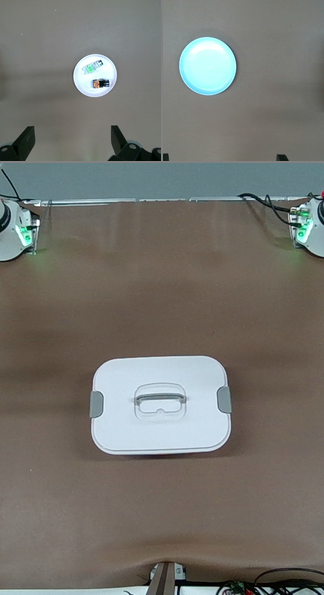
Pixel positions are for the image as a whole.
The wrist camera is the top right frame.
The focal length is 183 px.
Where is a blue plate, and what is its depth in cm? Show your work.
Location: (207, 65)
Endpoints: (207, 37), (207, 95)
Span in the image = 95 − 37 = 58 px
True span ≈ 18.6 cm
Distance = focal length × true span / span in the image = 183 × 18.6 / 58 = 58.7 cm
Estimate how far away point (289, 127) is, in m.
0.629
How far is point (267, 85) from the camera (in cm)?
60.5
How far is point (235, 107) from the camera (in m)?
0.626
